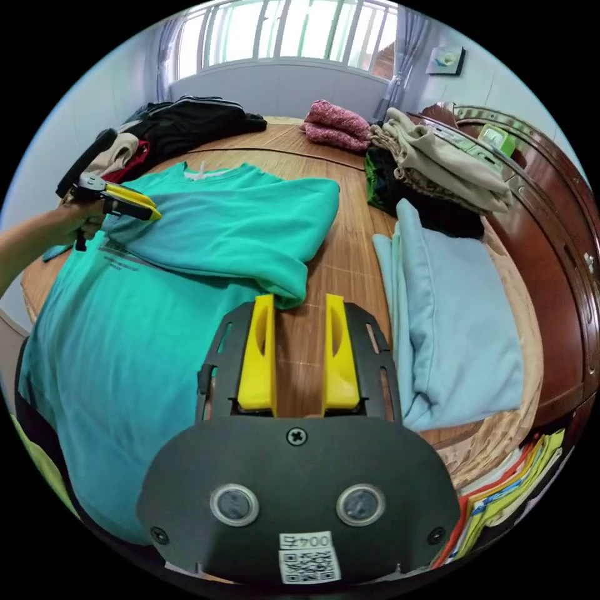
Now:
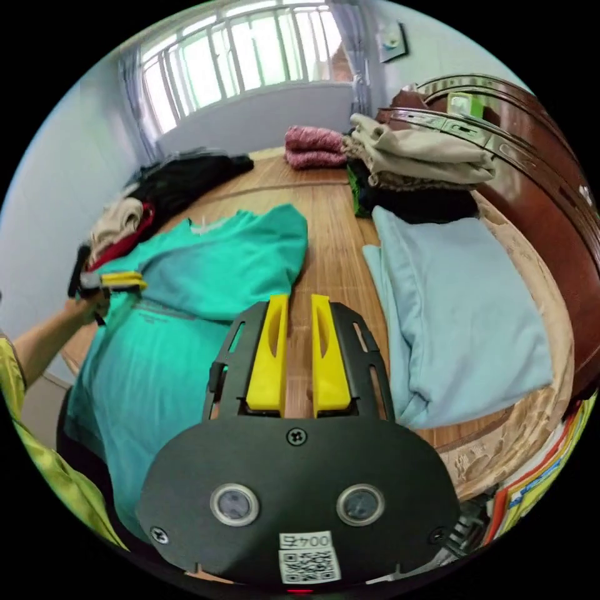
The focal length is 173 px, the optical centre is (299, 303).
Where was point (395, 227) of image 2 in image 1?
[418, 224]
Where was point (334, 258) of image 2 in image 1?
[343, 238]
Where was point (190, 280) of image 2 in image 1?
[174, 227]
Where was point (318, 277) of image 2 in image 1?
[325, 255]
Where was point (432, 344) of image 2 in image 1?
[438, 347]
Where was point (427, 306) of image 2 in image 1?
[436, 309]
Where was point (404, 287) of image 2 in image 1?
[420, 285]
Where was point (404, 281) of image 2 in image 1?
[420, 280]
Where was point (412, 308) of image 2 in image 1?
[425, 308]
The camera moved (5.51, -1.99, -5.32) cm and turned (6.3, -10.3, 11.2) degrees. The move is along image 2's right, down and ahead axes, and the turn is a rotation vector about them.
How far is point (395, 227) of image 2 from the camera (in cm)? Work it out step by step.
In image 1: (418, 224)
Lens distortion: too large to triangulate
Depth ≈ 29.8 cm
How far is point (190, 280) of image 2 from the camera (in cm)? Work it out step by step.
In image 1: (174, 227)
Lens distortion: too large to triangulate
Depth ≈ 44.0 cm
